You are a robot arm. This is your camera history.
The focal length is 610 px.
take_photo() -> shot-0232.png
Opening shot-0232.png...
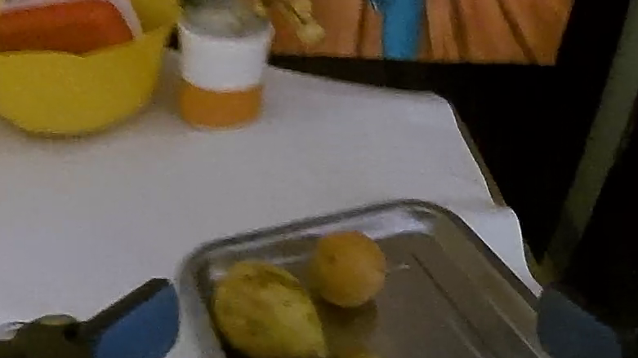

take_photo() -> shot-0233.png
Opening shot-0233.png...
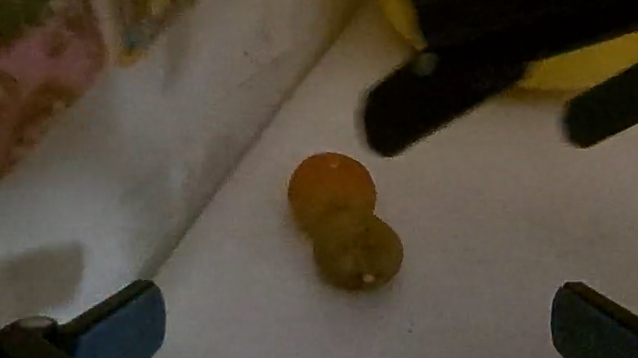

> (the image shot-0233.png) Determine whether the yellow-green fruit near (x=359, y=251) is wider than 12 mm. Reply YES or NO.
YES
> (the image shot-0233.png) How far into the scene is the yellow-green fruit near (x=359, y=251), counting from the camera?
Looking through the camera, the yellow-green fruit near (x=359, y=251) is about 191 mm away.
